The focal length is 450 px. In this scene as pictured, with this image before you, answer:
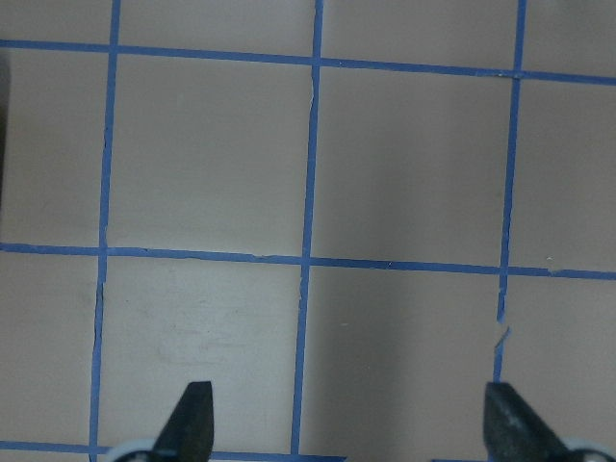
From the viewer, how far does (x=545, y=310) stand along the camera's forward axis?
0.55 m

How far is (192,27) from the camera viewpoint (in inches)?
20.78

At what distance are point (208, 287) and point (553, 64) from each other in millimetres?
498

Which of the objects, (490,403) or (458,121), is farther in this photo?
(458,121)

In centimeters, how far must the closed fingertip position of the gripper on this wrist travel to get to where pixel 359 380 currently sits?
40.1

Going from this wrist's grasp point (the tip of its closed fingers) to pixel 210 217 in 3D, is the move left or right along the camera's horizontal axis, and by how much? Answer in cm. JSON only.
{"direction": "left", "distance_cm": 13.4}

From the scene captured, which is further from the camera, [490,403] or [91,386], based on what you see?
[91,386]

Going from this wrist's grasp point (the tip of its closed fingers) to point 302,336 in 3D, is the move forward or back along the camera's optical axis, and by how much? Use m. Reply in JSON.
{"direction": "forward", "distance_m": 0.376}

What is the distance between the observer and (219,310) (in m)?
0.53

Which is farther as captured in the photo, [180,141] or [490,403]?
[180,141]

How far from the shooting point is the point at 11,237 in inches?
20.65

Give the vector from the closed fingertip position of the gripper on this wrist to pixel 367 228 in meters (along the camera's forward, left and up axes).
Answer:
(0.377, -0.054, 0.060)

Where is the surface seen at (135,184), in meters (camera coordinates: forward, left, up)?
(0.528, 0.210, 0.055)

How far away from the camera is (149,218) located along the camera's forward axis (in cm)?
53.0

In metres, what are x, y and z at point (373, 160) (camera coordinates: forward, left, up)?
(0.536, -0.074, 0.084)

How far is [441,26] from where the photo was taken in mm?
536

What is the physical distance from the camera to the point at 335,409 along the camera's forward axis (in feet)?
1.77

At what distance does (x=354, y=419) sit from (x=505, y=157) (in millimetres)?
367

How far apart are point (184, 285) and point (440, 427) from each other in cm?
35.6

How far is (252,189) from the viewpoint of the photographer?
533 millimetres

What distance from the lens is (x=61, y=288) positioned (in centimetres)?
52.7

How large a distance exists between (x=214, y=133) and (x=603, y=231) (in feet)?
1.60

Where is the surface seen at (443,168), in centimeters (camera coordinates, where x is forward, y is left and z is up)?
(53.8, -15.8, 7.4)

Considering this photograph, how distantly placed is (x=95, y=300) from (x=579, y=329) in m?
0.59

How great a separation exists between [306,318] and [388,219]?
154mm
